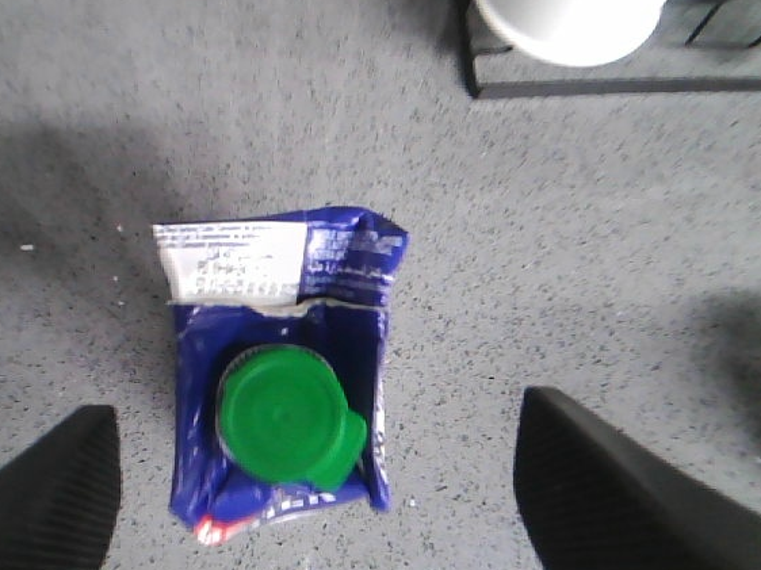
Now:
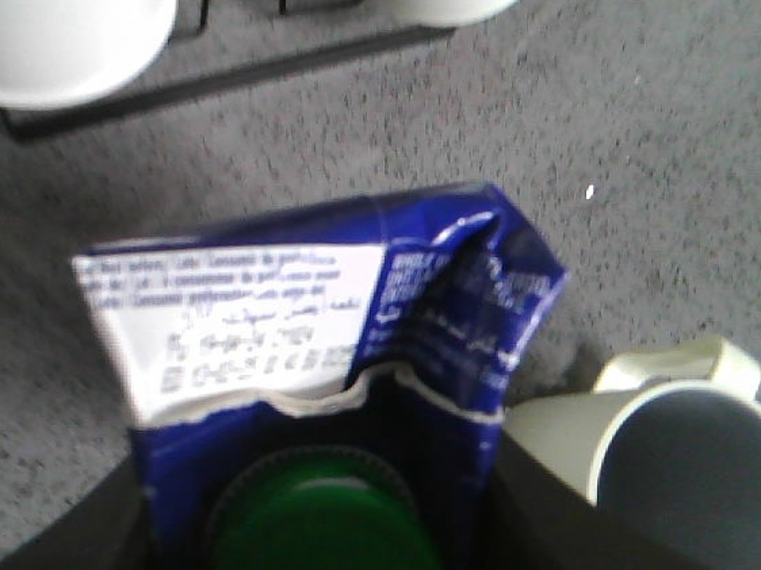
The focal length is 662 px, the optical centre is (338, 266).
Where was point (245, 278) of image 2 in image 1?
moved
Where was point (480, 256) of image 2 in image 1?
on the gripper
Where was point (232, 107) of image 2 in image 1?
[620, 110]
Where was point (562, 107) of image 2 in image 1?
out of view
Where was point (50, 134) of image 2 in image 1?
[492, 100]
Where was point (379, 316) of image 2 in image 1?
moved
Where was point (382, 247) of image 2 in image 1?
moved
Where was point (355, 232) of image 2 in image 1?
moved
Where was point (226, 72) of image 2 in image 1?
[622, 83]
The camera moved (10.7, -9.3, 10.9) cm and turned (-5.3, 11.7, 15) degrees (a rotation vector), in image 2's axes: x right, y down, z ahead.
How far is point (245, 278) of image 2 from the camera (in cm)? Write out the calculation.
Same point in image 1: it moved, so can't triangulate
Depth by eye ~ 6.9 cm
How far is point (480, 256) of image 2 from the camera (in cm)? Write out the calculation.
Same point in image 1: it moves with the camera, so can't triangulate
Depth by eye ~ 7.7 cm
